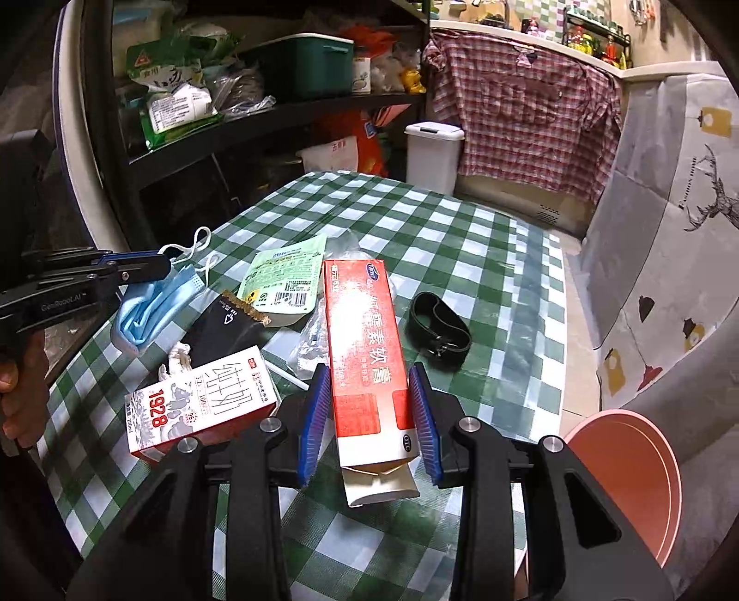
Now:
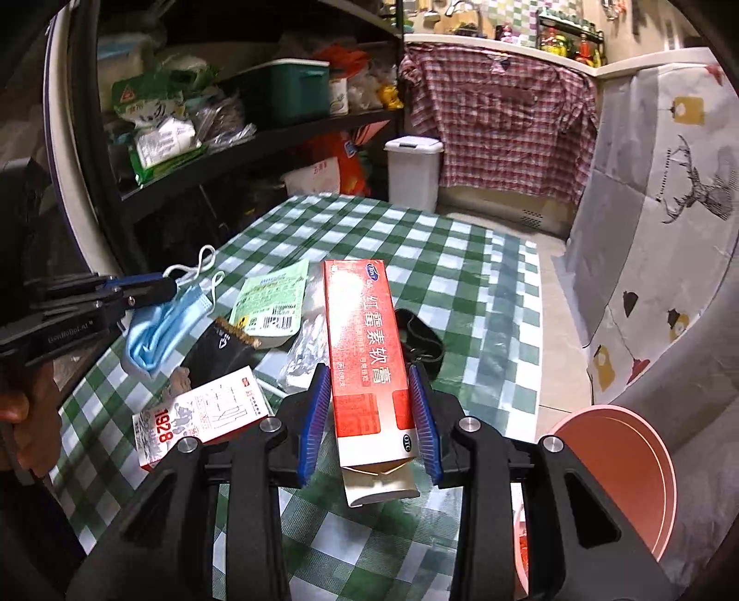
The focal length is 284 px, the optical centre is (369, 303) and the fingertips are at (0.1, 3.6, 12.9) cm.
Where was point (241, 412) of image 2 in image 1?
[246, 398]
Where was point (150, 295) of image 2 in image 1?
[144, 271]
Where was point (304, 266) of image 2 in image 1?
[321, 241]
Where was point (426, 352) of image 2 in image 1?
[452, 341]
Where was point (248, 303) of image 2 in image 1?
[258, 277]
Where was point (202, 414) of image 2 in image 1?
[201, 397]
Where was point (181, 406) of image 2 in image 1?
[178, 387]
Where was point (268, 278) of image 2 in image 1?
[282, 252]
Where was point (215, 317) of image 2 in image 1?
[221, 291]
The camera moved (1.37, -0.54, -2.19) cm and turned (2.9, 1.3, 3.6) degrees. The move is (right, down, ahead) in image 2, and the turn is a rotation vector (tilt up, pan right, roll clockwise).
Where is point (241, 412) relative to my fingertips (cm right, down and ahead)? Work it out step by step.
In image 1: (246, 398)
Lens distortion: too large to triangulate
Depth ~ 17.6 cm
Right of the camera ~ -9.1 cm
Down from the camera ~ 7.7 cm
Offset = (right, down, depth) - fingertips = (-9.1, 7.7, 17.6) - (0.1, 3.6, 12.9) = (-9.2, 4.1, 4.7) cm
If I closed now, would that point be between the fingertips? no
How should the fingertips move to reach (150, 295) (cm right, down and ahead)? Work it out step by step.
In image 1: (144, 271)
Lens distortion: too large to triangulate
Depth ~ 14.4 cm
Right of the camera ~ -14.2 cm
Down from the camera ~ -0.5 cm
Offset = (right, down, depth) - fingertips = (-14.2, -0.5, 14.4) - (0.1, 3.6, 12.9) = (-14.3, -4.1, 1.5) cm
If I closed now, would that point be between the fingertips? no
